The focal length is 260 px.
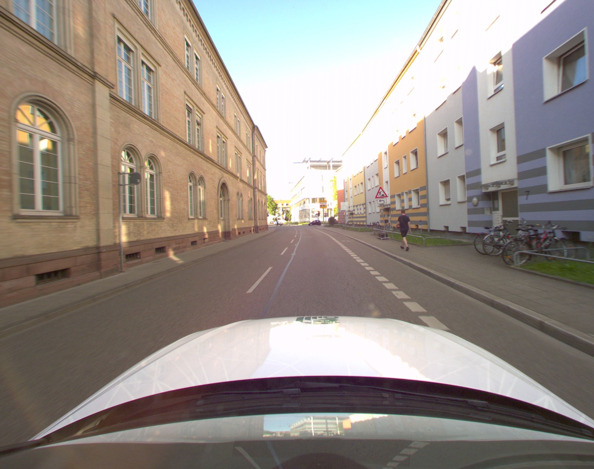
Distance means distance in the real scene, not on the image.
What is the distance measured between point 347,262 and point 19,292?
809 centimetres

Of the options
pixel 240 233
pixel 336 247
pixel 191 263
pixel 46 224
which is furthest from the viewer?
pixel 240 233

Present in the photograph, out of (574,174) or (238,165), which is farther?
(238,165)

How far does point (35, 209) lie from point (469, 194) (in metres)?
15.3

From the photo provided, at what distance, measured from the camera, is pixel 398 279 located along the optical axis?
650 cm

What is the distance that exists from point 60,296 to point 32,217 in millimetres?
1845

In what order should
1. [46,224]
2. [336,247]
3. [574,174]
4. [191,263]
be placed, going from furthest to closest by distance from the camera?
[336,247]
[191,263]
[574,174]
[46,224]

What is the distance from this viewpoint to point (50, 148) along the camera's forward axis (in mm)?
7302

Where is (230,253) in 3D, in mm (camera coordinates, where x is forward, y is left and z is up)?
(13575, 3293, -912)

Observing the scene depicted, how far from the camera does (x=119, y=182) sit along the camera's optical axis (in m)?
9.47

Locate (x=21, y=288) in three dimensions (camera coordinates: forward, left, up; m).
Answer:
(6.00, 5.78, -1.09)

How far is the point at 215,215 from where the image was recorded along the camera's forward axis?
64.2 ft

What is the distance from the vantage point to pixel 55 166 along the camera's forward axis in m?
7.13

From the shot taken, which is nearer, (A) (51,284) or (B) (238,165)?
(A) (51,284)

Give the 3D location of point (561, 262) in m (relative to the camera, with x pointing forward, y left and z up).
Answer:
(5.83, -6.29, -0.65)

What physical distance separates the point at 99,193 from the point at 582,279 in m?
11.9

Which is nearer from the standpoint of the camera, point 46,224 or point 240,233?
point 46,224

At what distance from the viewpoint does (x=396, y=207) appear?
859 inches

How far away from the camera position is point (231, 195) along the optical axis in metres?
23.6

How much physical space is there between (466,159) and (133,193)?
14.7 m

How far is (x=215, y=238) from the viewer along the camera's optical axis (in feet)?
63.1

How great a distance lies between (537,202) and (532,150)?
172 cm

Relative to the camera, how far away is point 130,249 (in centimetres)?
996
